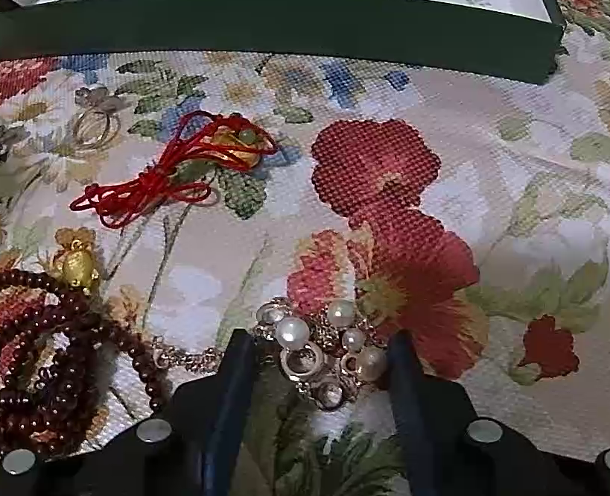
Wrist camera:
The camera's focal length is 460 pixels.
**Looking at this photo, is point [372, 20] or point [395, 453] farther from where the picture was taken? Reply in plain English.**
Given point [372, 20] and point [395, 453], the farther one from the lens is point [372, 20].

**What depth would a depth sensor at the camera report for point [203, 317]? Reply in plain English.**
The distance between the lens and point [203, 317] is 5.4 inches.

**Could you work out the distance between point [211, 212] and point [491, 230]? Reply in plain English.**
Point [491, 230] lies at a distance from point [211, 212] of about 3.8 inches.

